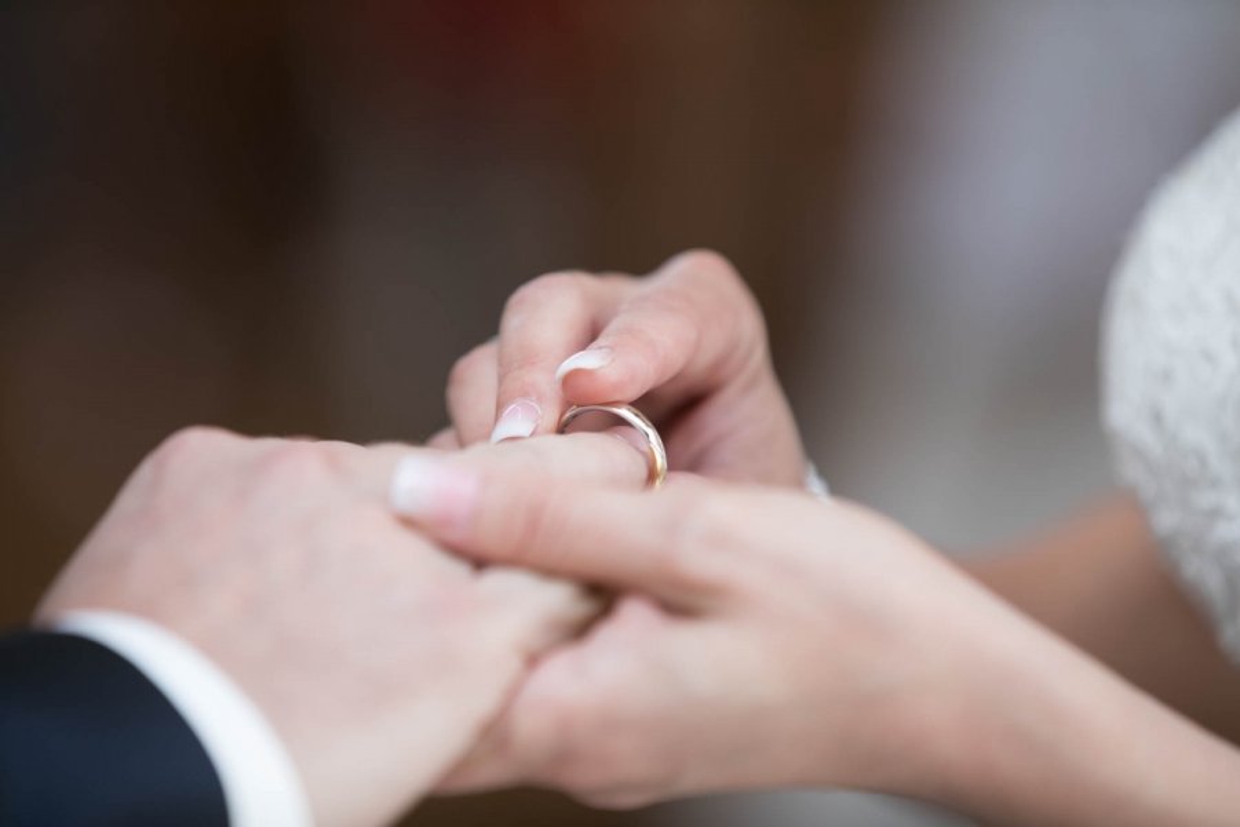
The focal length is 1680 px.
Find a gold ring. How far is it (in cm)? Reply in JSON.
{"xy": [637, 425], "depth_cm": 33.5}
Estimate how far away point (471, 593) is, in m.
0.29
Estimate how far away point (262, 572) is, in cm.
28.2
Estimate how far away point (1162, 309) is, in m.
0.39
